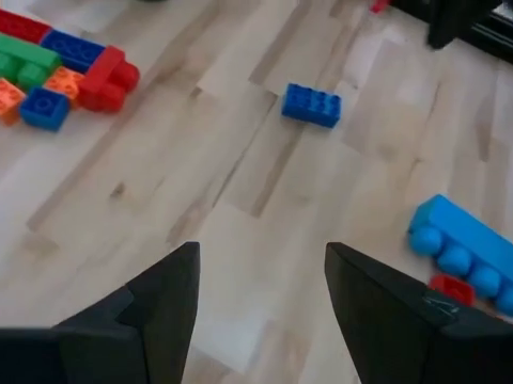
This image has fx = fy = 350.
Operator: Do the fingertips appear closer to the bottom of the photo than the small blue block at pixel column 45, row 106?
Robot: Yes.
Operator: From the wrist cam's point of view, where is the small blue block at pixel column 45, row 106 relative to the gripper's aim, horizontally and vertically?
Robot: 18.9 cm to the left, then 2.4 cm up.
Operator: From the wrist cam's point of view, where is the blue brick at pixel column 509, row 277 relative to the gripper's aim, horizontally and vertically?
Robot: 24.7 cm to the right, then 12.6 cm down.
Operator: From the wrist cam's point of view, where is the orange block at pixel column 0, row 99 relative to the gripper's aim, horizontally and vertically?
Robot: 22.4 cm to the left, then 3.1 cm up.
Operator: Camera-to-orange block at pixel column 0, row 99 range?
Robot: 31.4 cm.
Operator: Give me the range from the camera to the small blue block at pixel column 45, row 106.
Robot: 32.6 cm.
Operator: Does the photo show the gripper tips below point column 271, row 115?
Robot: Yes.
